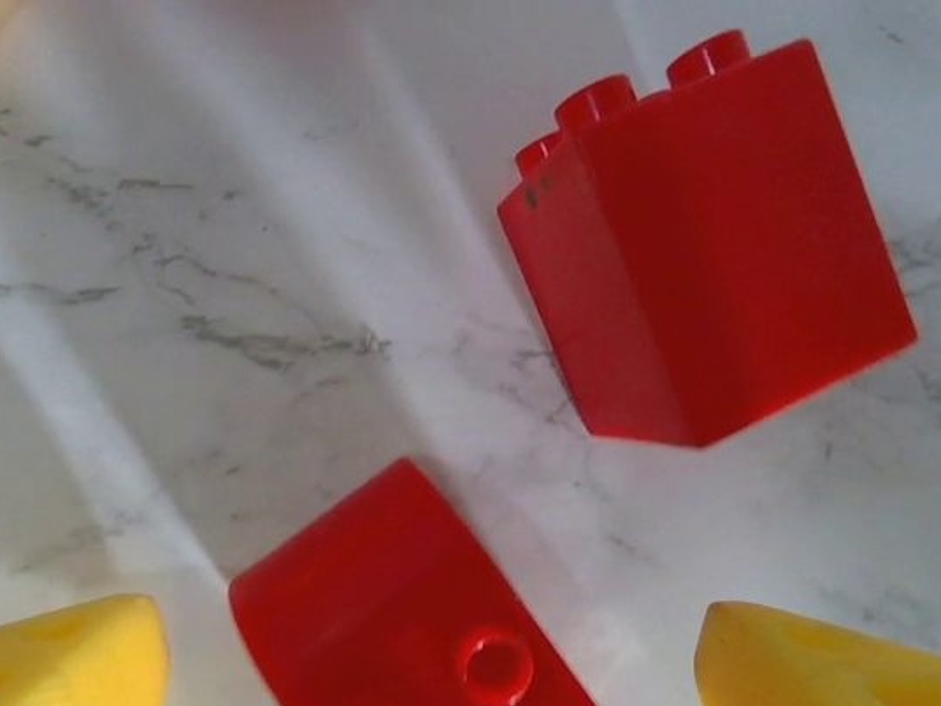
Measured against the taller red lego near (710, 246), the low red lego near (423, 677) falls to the left in the image.
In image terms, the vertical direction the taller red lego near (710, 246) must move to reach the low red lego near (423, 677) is down.
